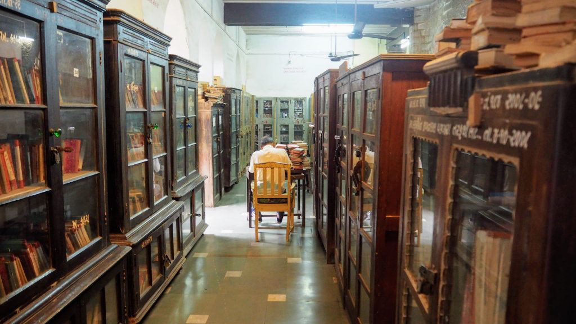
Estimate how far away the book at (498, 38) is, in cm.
105.5
